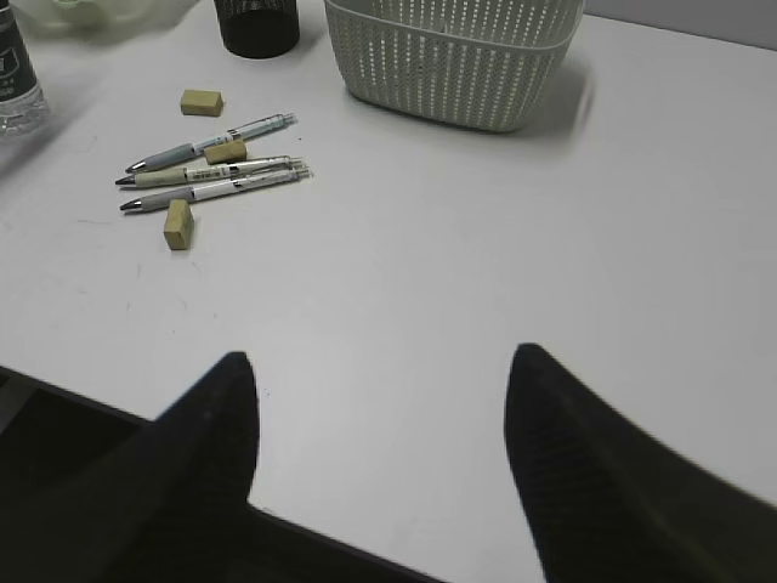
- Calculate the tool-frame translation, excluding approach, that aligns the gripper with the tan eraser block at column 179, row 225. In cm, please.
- Left: 14.0 centimetres, down: 7.3 centimetres
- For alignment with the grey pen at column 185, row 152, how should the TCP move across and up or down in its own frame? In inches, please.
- Left: 6.2 inches, down: 1.7 inches
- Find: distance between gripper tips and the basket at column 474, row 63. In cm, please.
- Roughly 39.2 centimetres
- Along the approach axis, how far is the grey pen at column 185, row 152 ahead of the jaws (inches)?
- Roughly 15.3 inches
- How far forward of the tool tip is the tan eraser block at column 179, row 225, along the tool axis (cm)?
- Roughly 29.9 centimetres
